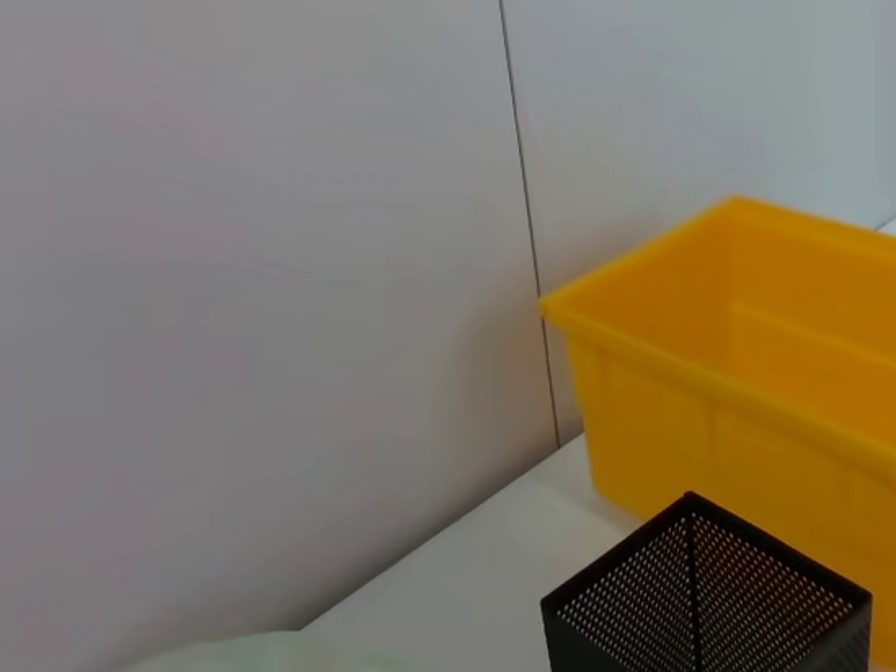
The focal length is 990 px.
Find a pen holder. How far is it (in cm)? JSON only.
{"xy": [702, 636], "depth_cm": 37.5}
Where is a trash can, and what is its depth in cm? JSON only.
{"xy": [767, 416], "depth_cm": 37.1}
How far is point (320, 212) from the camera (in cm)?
41.2
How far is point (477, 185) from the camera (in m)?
0.465
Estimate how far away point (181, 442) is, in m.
0.401
